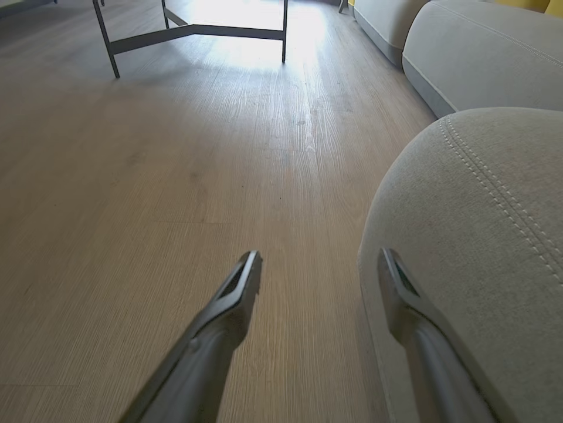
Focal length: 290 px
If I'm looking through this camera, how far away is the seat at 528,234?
Approximately 5.8 inches.
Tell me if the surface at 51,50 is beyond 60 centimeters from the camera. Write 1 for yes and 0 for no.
1
